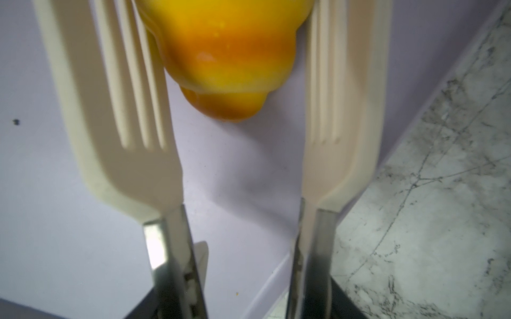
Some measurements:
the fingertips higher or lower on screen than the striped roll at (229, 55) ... lower
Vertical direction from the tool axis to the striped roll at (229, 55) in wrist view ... up
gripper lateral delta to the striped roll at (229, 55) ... left: 0.3 inches
